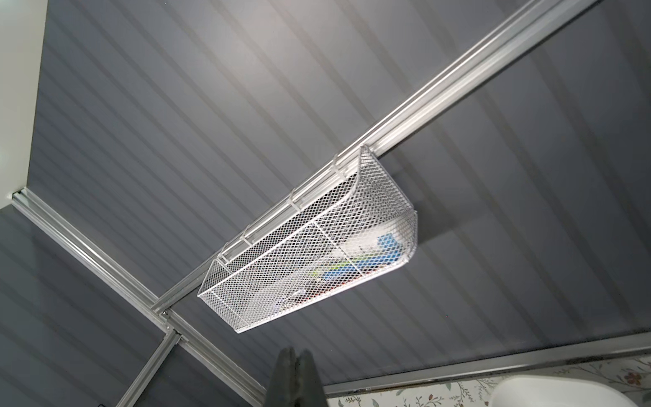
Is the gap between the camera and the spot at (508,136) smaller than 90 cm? Yep
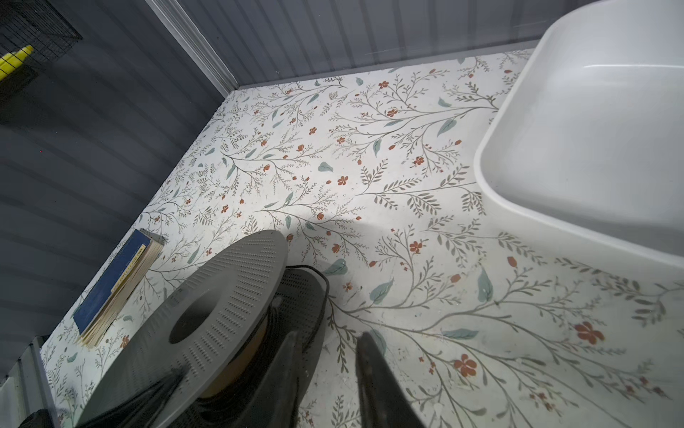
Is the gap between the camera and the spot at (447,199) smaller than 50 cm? Yep
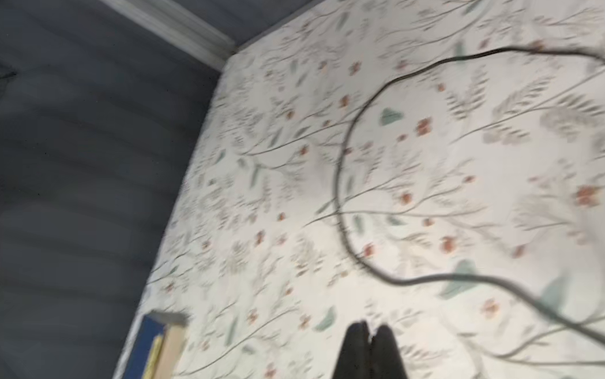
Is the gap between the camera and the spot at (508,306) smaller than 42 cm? Yep
